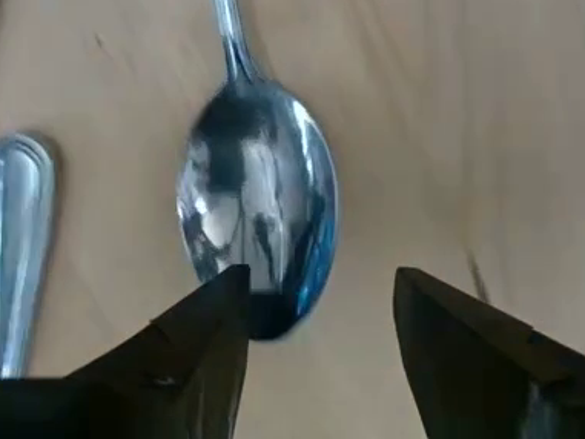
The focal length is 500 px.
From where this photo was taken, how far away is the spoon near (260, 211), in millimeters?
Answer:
120 millimeters.
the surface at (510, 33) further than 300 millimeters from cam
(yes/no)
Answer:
No.
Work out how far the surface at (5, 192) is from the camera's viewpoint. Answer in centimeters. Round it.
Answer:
13 centimeters.
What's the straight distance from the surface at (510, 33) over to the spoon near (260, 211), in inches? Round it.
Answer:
3 inches.
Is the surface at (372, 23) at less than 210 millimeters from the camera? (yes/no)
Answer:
Yes.
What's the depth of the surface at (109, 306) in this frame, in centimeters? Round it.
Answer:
14 centimeters.
